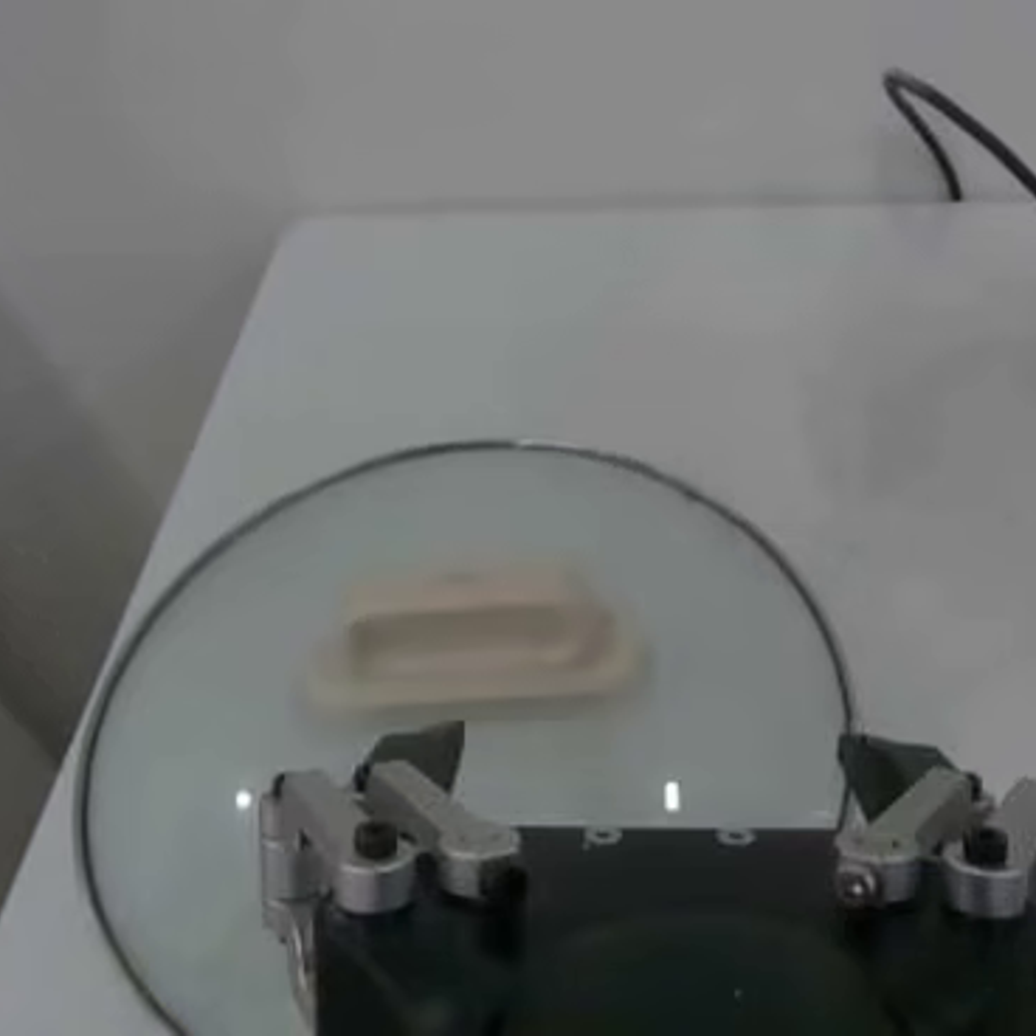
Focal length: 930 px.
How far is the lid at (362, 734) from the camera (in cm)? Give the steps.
Real span: about 27.5 cm
Edges: (78, 844), (792, 569)
Span in pixels = sqrt((792 - 78)^2 + (844 - 569)^2) = 765 px
Depth = focal length * real span / span in pixels = 930 * 27.5 / 765 = 33.4 cm
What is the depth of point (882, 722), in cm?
33.8
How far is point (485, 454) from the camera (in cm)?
42.8
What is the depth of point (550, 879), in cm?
15.1
